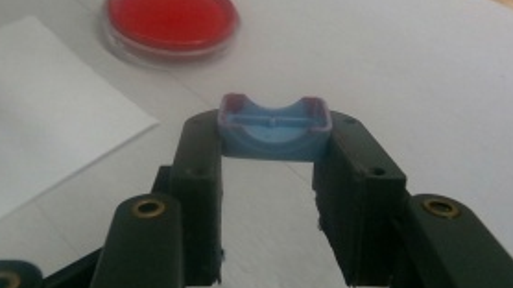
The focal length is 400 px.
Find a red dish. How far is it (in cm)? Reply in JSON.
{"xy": [170, 12], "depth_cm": 23.5}
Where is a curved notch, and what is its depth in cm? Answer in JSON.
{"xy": [272, 126], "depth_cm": 8.3}
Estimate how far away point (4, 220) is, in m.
0.145
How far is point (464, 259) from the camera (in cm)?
5.1
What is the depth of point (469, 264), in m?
0.050
